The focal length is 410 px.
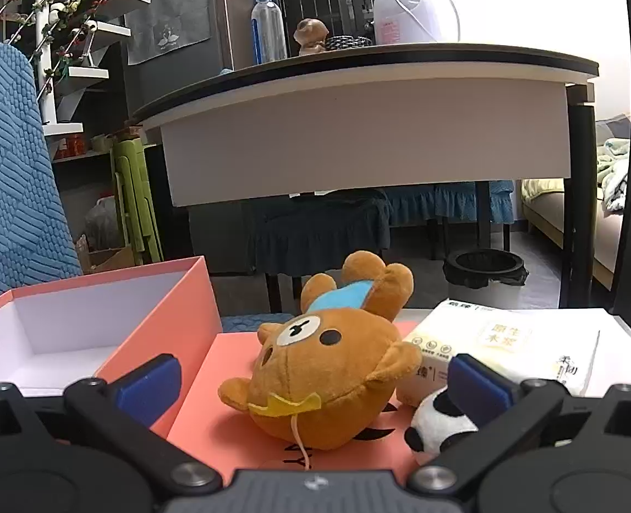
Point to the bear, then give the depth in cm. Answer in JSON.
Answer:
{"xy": [324, 378], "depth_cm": 23.1}

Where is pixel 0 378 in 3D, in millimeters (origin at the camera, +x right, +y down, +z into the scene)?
(-431, 166, 423)

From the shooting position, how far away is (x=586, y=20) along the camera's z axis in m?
1.705

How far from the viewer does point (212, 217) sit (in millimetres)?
1932

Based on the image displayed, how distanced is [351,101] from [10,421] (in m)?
0.555

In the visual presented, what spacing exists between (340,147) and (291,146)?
73mm

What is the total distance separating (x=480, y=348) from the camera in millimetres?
251

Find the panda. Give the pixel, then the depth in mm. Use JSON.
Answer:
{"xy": [439, 427], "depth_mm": 201}

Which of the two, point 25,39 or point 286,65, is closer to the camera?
point 286,65

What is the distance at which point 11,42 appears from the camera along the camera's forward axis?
87.0 centimetres

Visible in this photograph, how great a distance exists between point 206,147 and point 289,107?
0.515 ft

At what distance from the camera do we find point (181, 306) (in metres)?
0.370

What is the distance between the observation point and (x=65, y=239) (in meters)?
0.578

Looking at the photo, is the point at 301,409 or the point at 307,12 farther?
the point at 307,12

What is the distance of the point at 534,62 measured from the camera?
0.449 m

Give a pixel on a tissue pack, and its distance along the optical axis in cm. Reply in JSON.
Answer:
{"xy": [500, 350], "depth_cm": 24.3}

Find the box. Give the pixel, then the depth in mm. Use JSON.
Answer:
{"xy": [159, 312], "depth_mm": 320}

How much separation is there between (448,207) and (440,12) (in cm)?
135.2

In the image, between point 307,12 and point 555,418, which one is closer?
point 555,418

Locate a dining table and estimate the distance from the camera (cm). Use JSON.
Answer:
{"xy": [379, 125], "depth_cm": 55.4}

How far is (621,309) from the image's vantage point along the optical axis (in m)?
0.429

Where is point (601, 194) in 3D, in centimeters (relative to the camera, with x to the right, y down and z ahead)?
(96.0, -21.0, 112.7)
